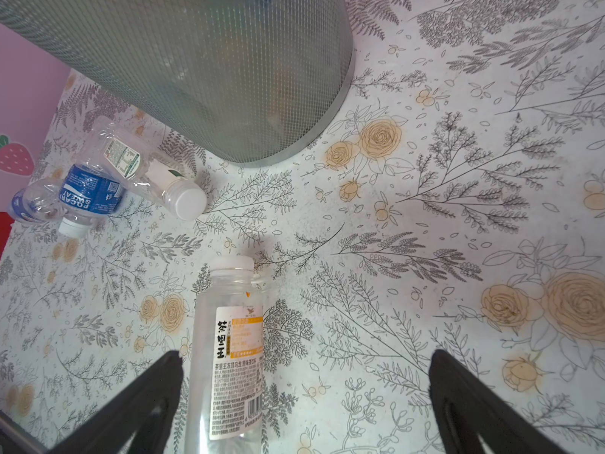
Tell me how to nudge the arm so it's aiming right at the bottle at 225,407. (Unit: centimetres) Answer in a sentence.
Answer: Aiming the tool tip at the bottle at 225,407 without moving forward requires 5.6 centimeters left and 10.8 centimeters down.
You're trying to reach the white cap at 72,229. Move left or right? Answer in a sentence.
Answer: The lateral correction needed for the white cap at 72,229 is to the left.
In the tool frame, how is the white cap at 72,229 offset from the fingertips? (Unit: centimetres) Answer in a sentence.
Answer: It's 32.2 centimeters left, 8.1 centimeters down and 25.3 centimeters forward in the gripper's frame.
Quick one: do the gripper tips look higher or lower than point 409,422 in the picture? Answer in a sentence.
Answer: The gripper tips are higher in the picture.
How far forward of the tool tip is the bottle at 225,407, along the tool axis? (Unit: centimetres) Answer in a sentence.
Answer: The gripper's remaining advance to be level with the bottle at 225,407 is 4.7 centimeters.
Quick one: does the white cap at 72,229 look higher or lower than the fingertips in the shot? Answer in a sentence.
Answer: In the shot, the white cap at 72,229 appears higher than the fingertips.
